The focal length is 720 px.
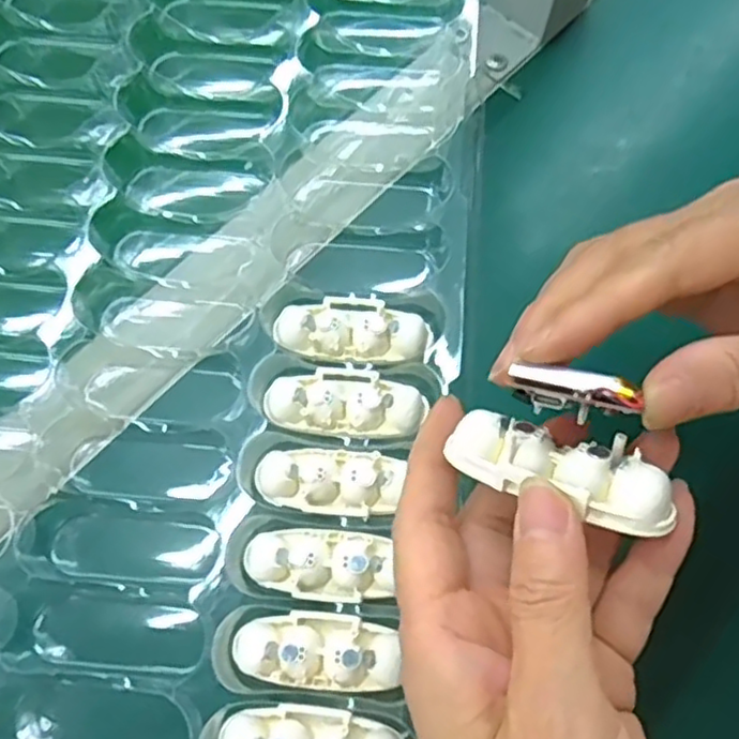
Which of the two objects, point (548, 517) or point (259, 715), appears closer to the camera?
point (548, 517)

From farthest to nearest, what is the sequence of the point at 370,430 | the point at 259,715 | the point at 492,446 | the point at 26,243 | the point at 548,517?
the point at 26,243
the point at 370,430
the point at 259,715
the point at 492,446
the point at 548,517

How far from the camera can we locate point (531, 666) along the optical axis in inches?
6.59

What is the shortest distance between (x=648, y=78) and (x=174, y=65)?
0.233 meters

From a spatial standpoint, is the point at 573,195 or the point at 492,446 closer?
the point at 492,446

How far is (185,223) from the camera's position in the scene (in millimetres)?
318

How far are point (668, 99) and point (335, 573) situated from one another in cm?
26.7

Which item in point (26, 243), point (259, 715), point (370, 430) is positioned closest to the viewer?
point (259, 715)

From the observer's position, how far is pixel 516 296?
34.0cm

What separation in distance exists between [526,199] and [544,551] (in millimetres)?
202

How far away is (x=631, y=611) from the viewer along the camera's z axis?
19.8 cm

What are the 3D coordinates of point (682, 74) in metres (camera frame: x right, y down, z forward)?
(0.151, -0.142, 0.346)

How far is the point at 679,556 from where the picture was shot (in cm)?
19.8

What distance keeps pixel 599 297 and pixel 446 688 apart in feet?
0.354

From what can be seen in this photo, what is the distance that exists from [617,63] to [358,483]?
0.799 ft

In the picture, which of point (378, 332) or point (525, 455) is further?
point (378, 332)

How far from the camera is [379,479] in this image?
0.271m

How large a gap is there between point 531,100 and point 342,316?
14.5cm

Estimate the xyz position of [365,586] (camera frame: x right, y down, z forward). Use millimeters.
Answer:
(-1, 80, 264)

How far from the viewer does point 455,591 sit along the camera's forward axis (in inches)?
7.75

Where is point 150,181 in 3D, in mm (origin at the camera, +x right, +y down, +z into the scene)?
(-103, -88, 337)

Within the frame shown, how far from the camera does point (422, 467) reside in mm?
218

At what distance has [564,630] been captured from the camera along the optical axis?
0.169m
